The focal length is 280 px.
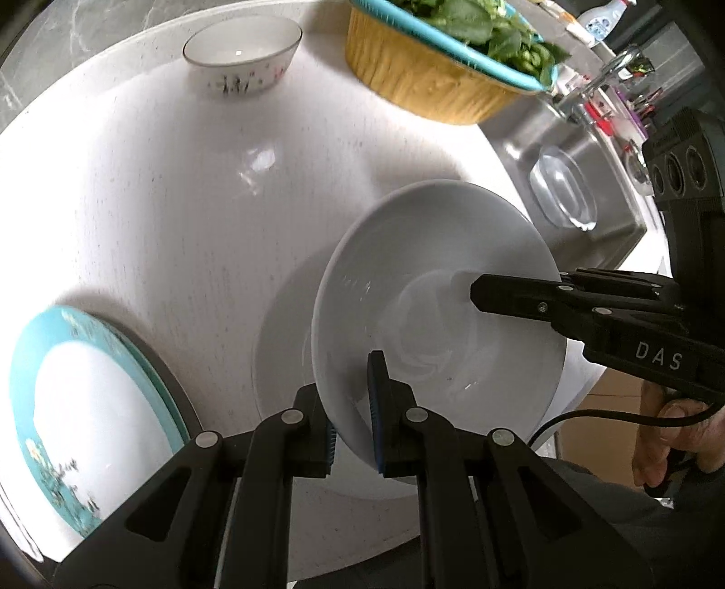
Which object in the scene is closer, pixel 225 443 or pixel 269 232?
pixel 225 443

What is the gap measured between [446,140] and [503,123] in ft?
1.990

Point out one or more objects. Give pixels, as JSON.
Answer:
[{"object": "white plate", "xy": [434, 289]}, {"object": "small patterned bowl", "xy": [241, 52]}, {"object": "clear glass dish", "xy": [564, 191]}, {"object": "steel sink", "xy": [590, 191]}, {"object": "teal-rimmed plate", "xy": [90, 407]}]

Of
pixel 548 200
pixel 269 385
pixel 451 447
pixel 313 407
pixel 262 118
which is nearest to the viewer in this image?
pixel 451 447

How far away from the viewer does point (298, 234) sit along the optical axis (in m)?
0.186

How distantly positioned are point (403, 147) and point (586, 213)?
854 millimetres

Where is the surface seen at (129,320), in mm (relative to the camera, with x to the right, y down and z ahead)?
(-155, 18, 147)

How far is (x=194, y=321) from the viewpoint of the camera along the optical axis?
6.27 inches

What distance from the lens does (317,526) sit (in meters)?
0.148

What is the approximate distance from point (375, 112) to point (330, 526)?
35.0 cm

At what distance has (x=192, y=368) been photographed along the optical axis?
153 millimetres

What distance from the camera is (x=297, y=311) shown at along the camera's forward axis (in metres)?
0.177

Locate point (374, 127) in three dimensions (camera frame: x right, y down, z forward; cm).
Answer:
(1.8, -14.9, 21.9)

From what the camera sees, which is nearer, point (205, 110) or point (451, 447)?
point (451, 447)

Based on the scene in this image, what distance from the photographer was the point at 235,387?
0.519ft

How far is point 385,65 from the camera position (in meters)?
0.199

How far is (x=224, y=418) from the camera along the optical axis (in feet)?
0.500

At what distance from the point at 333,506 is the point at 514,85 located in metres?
0.369
